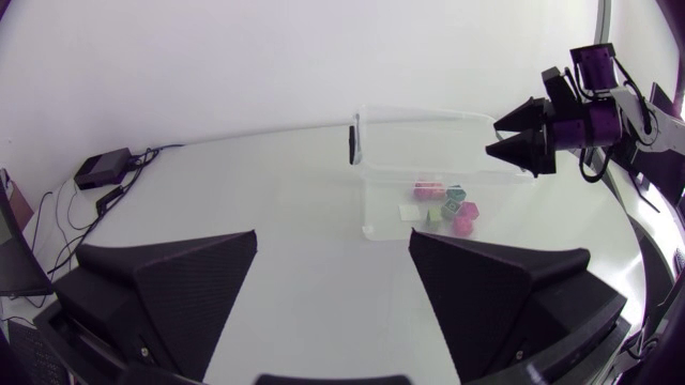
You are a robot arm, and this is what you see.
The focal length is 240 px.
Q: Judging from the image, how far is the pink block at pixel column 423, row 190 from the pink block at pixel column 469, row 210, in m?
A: Around 0.102 m.
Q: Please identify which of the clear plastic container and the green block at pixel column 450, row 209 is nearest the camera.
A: It's the clear plastic container.
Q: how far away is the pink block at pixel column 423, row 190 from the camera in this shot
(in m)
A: Close to 0.303 m.
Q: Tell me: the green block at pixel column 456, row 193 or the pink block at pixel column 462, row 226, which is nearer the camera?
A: The green block, by the look of it.
